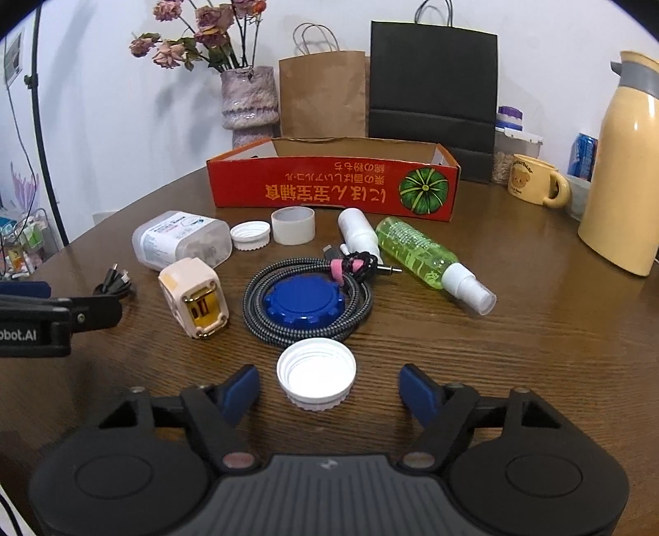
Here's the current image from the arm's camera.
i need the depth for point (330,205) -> That's 38 cm.
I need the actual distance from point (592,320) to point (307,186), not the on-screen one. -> That's roughly 35 cm.
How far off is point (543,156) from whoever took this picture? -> Estimated at 56 cm.
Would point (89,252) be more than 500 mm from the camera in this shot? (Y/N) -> N
